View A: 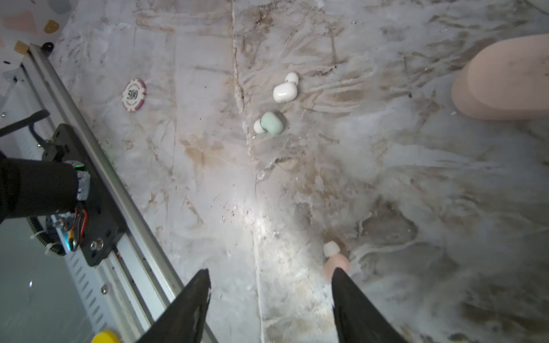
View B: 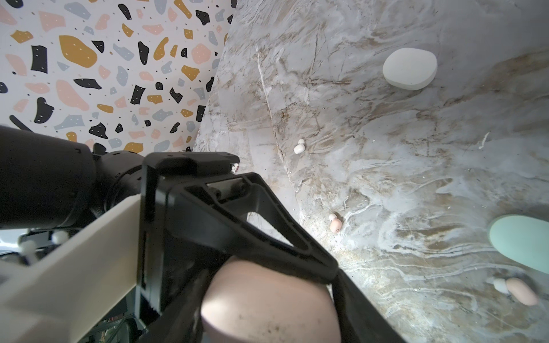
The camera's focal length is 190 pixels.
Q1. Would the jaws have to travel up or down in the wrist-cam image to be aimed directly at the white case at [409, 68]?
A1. up

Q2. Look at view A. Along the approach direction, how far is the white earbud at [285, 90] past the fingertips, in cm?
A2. 11.6

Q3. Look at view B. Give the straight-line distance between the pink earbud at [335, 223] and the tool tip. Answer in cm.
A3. 23.3

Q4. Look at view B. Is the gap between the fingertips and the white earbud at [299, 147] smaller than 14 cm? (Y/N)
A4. N.

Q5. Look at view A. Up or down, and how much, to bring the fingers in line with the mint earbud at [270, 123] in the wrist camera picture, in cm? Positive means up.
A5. 4.5

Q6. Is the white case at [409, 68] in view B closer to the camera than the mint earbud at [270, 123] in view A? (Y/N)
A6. N.

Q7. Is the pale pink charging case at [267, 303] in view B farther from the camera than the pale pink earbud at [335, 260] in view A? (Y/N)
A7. N.

